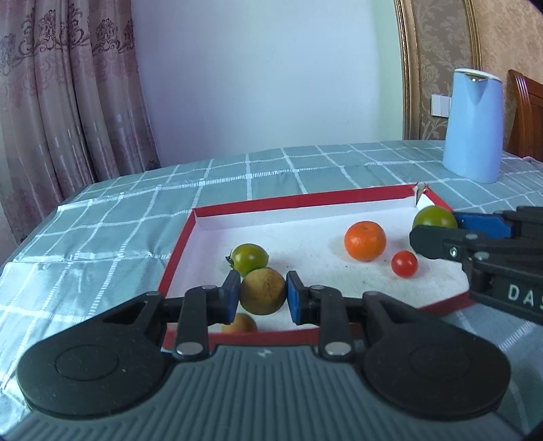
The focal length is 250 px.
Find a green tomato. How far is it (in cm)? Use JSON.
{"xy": [249, 259], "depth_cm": 23.3}
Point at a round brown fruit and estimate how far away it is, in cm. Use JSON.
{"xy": [263, 291], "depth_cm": 13.5}
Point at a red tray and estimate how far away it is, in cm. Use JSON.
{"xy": [299, 201], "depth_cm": 32.4}
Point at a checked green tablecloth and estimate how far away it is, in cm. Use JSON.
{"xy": [102, 221], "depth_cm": 39.9}
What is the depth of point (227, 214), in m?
0.33
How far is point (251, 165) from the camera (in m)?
0.55
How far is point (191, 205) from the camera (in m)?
0.41
